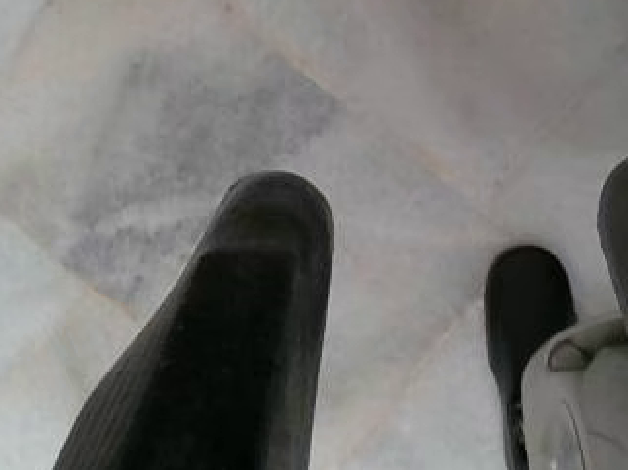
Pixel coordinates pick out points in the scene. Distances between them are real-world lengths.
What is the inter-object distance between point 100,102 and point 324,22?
0.654 ft

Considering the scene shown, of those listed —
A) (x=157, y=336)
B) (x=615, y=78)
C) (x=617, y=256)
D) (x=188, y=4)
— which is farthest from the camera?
(x=188, y=4)

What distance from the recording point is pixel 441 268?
63.5 centimetres

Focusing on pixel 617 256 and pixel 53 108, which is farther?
pixel 53 108

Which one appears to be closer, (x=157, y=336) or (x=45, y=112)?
(x=157, y=336)

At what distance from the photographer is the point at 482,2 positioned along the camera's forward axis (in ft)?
2.025

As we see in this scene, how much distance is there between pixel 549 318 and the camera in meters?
0.583

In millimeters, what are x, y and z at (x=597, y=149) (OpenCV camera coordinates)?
(227, -68, 607)

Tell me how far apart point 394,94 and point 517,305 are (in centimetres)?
19.4

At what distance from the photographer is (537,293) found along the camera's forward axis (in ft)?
1.945

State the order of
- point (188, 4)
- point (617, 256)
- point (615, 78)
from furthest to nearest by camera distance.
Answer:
point (188, 4) → point (615, 78) → point (617, 256)

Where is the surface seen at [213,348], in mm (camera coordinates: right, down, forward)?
(-8, 9, 68)

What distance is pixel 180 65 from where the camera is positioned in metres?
0.665

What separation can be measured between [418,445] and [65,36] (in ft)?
1.467

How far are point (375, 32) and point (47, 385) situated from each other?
1.314 ft

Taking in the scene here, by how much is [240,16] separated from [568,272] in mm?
339

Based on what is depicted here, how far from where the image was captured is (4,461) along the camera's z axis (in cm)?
71.4

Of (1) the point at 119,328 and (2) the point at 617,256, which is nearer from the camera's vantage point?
(2) the point at 617,256

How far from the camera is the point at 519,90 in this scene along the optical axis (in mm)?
616

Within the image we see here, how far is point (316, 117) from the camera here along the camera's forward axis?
0.647m

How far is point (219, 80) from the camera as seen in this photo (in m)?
0.660

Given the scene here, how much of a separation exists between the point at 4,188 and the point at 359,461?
1.223 ft

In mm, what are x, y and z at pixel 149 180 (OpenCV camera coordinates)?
(-134, -46, 677)
